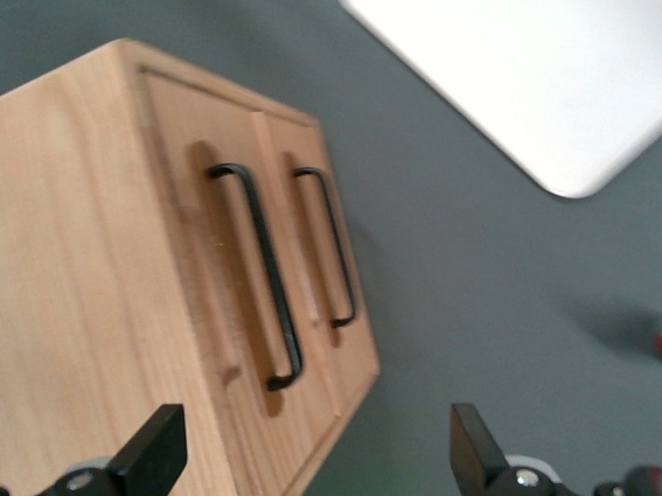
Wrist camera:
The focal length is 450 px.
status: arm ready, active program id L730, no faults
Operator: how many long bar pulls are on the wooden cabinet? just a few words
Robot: two bar pulls
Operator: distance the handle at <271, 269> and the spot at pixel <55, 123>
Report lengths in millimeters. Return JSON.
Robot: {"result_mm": 166}
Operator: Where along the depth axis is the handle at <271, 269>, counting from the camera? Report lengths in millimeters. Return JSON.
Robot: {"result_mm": 320}
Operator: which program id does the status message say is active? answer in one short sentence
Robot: the active program id is L730.
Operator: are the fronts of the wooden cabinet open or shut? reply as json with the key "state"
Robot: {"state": "shut"}
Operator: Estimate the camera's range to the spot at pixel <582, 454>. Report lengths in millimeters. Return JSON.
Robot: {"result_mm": 524}
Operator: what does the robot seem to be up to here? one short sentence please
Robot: it looks like the gripper is approaching a small wooden cabinet, maybe to open it.
